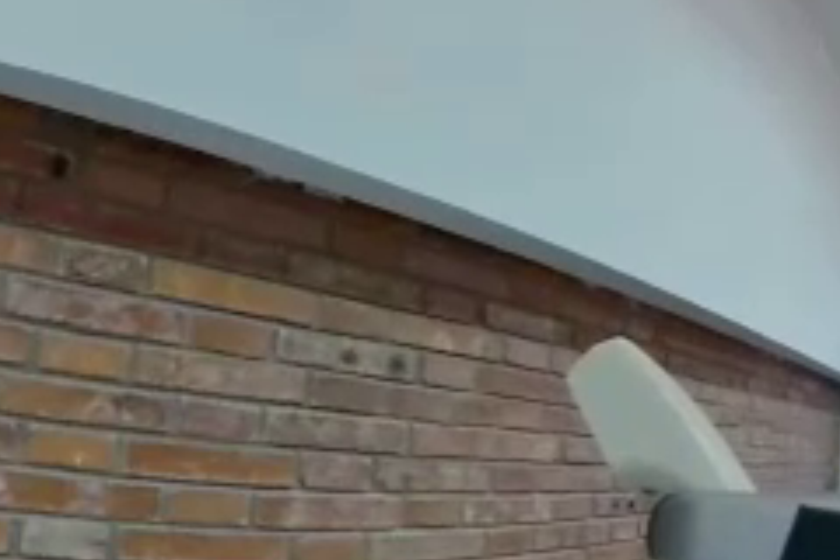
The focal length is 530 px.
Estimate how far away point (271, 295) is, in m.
0.747
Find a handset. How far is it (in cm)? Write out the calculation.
Pixel: (649, 425)
Endpoints: (613, 467), (695, 401)
Apparent size = √((695 − 613)² + (467 − 401)²) = 105 px
Actual size ≈ 3.6 cm
Distance from the camera = focal length × actual size / apparent size = 530 × 3.6 / 105 = 18.2 cm
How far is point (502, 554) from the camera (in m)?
0.943
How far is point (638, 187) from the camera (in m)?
1.022
